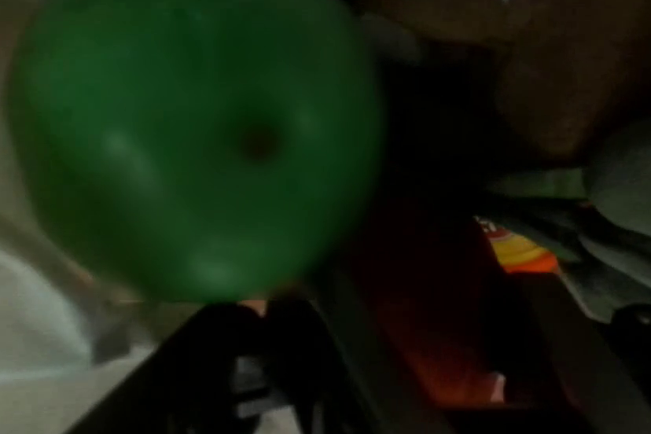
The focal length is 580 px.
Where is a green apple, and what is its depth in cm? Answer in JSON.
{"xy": [195, 120], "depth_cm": 10.4}
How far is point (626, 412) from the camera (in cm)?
8.2
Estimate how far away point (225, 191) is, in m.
0.107
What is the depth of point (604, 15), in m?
0.132
